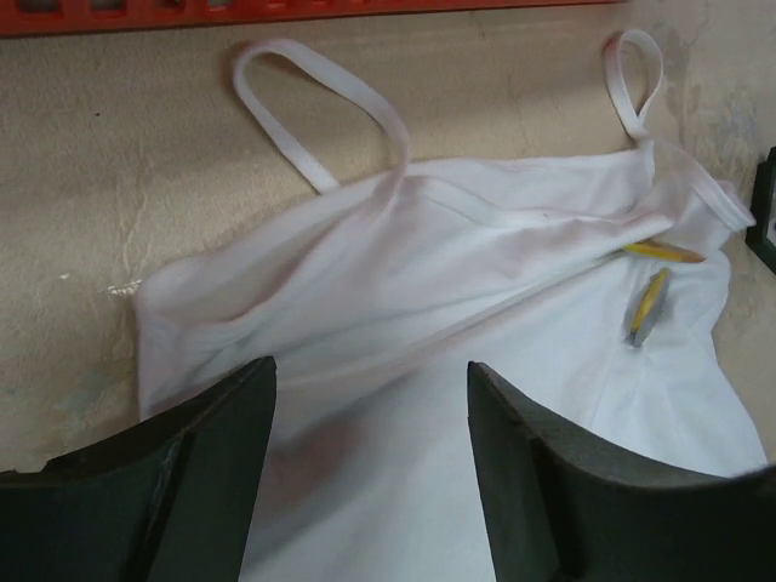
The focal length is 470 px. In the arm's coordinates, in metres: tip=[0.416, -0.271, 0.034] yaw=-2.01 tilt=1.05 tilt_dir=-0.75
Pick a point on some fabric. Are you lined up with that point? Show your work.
Fabric: at (424, 267)
Going straight down, the gripper lands at: (345, 371)
Gap right in the image ≈ 0.031 m
Gap up in the image ≈ 0.039 m
Image right, in the arm's axes = (cos(yaw), sin(yaw)) = (cos(-2.01), sin(-2.01)) = (-0.425, -0.905)
Image up, in the arm's axes = (-sin(yaw), cos(yaw)) = (0.905, -0.425)
Move = gap right × image right + gap up × image up = 0.031 × (-0.425, -0.905) + 0.039 × (0.905, -0.425) = (0.022, -0.045) m
New position = tip + move = (0.416, -0.271) + (0.022, -0.045) = (0.438, -0.316) m
Distance to move = √(0.022² + (-0.045)²) = 0.050 m
Lined up (within 0.02 m)? 0.050 ≥ 0.02, so no
